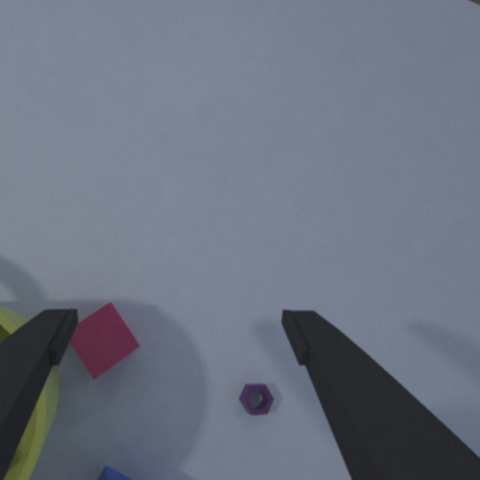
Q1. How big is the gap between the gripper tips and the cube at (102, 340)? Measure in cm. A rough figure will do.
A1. 9 cm.

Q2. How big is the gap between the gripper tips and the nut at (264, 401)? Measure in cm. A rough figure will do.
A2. 14 cm.

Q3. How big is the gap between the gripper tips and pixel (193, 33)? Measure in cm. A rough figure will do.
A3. 23 cm.

